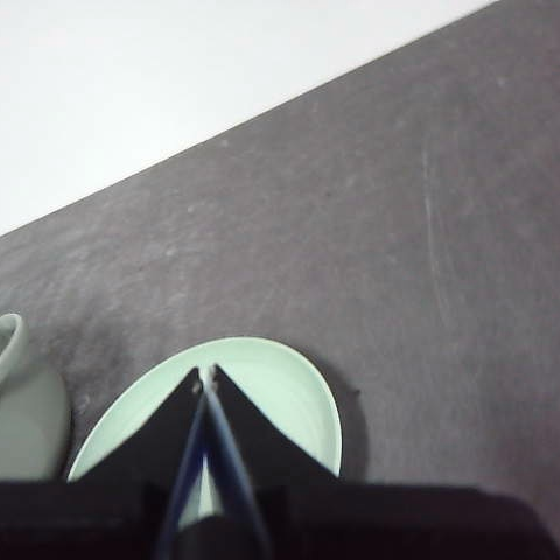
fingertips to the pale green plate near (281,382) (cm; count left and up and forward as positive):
-5, -13, 20
